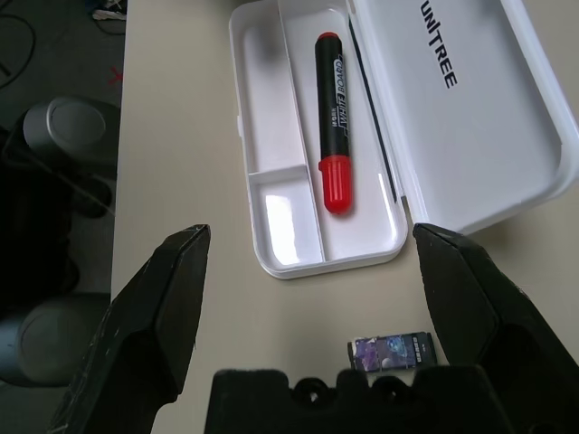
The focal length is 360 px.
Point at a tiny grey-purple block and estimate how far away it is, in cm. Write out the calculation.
Pixel: (392, 351)
Endpoints: (349, 357), (433, 348)
Size in pixels = sqrt((433 - 349)^2 + (357 - 348)^2) = 84 px
Real size ≈ 4.1 cm
Distance = focal length * real size / size in pixels = 360 * 4.1 / 84 = 17.6 cm
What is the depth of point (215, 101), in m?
0.247
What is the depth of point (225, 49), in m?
0.259
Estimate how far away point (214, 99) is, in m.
0.247
